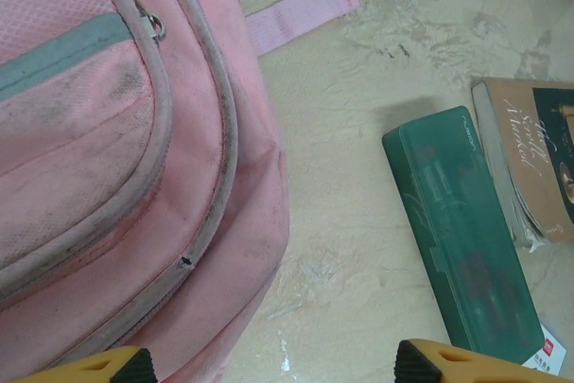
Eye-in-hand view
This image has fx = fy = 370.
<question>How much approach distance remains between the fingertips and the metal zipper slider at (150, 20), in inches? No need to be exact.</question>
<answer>3 in forward.</answer>
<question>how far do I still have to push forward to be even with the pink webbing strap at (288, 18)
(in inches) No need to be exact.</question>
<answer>Still 8 in.</answer>
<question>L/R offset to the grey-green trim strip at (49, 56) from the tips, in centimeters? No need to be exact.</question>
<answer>Around 7 cm left.</answer>
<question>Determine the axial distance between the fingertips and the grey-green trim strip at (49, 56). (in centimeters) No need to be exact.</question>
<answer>Still 5 cm.</answer>
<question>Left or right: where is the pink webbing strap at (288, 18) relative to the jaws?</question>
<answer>The pink webbing strap at (288, 18)? right.</answer>
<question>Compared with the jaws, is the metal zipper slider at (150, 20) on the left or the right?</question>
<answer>From what I can see, left.</answer>
